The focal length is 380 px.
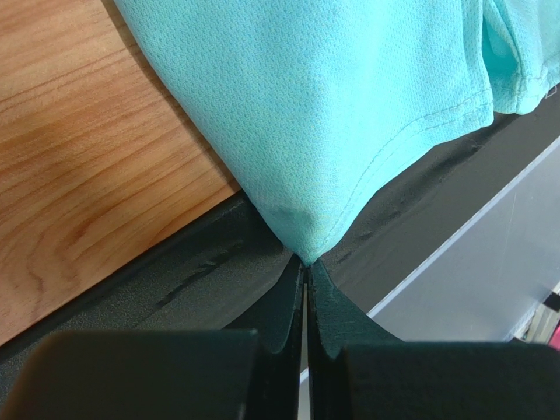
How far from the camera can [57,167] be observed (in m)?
0.095

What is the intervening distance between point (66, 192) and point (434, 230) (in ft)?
0.624

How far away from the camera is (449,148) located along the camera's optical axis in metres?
0.190

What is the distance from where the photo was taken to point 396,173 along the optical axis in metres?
0.157

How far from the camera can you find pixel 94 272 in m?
0.113

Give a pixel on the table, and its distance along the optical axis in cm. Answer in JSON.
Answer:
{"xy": [34, 175], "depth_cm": 9.3}

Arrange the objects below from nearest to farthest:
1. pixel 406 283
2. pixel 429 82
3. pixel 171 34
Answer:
pixel 171 34
pixel 429 82
pixel 406 283

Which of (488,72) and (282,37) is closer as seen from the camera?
(282,37)

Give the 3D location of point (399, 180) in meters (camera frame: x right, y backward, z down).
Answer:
(0.057, -0.177, -0.014)

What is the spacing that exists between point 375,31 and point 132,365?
0.122 m

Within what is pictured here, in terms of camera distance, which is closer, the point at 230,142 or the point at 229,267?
the point at 230,142

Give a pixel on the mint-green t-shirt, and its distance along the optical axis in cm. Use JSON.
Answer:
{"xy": [341, 114], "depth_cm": 12.0}

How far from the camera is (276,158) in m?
0.114

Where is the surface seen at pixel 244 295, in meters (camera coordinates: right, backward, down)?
(-0.014, -0.151, 0.034)

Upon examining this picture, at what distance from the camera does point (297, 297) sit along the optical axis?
99mm

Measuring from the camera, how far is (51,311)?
0.364 ft

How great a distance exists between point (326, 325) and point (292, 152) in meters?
0.055

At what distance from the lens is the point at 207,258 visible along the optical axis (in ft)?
0.436

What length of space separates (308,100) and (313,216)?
3.8cm
